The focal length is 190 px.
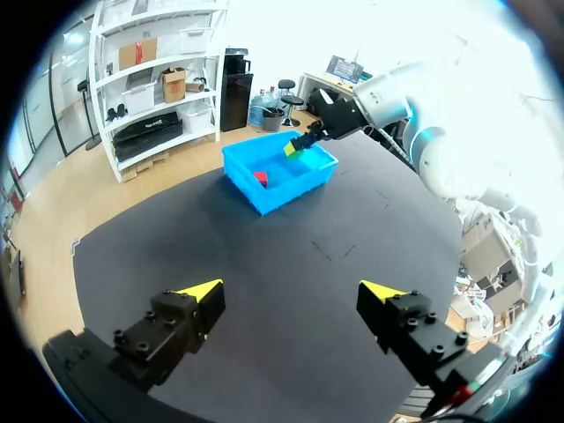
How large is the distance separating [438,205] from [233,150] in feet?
2.520

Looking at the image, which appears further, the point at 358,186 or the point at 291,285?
the point at 358,186

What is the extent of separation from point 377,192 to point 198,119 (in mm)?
1687

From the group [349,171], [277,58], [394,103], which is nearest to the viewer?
[394,103]

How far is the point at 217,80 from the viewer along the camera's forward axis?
1238 millimetres

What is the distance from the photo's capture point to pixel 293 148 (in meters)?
0.357

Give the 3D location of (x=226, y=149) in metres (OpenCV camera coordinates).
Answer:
(-0.137, -0.143, 0.366)

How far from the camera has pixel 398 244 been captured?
15.73 inches

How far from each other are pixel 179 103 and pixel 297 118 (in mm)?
1770

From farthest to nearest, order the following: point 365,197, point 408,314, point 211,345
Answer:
point 365,197 > point 211,345 > point 408,314

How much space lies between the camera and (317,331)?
0.247m

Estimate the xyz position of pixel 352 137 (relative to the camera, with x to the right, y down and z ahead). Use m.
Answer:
(0.274, -0.342, 0.732)

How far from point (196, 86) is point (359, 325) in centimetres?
187.8

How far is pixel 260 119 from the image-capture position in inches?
78.05

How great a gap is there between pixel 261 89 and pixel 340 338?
2373mm

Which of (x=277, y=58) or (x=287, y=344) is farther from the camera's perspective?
(x=277, y=58)

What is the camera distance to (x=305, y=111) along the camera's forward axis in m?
2.728

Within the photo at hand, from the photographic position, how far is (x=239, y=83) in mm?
1505

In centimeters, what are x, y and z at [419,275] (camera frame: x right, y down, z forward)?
(31.2, 14.4, 35.1)

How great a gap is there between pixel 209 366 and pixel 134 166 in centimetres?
180.6

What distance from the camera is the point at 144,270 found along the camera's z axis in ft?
0.784

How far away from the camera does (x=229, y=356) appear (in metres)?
0.198

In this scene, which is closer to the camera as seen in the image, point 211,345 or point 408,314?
point 408,314
